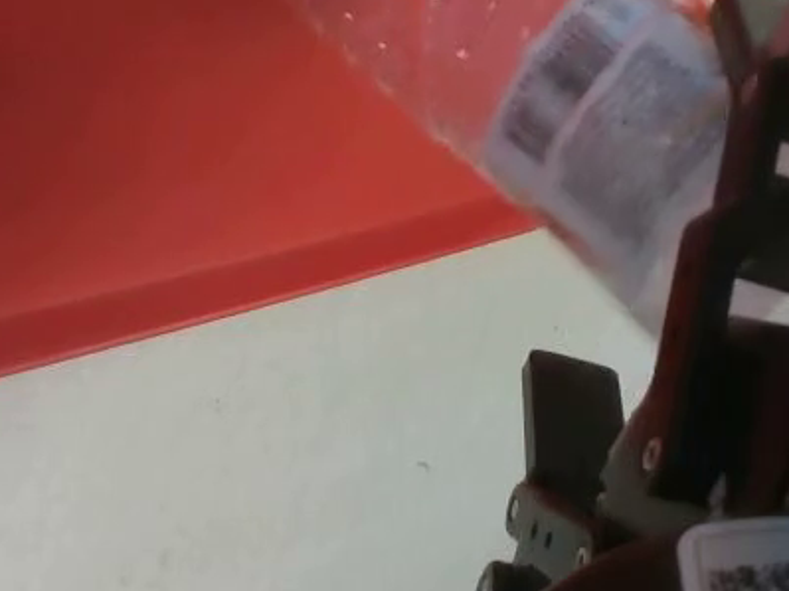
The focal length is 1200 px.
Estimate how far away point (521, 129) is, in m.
0.230
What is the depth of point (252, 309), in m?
0.386
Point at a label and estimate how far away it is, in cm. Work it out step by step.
Location: (608, 129)
Opposite edges: (542, 213), (702, 29)
Span in pixels = sqrt((702 - 542)^2 + (213 - 29)^2) = 244 px
Real span ≈ 4.4 cm
Distance = focal length * real span / span in pixels = 1200 * 4.4 / 244 = 21.6 cm
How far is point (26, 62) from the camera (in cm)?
28.7
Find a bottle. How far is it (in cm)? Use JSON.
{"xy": [536, 34], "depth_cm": 22.9}
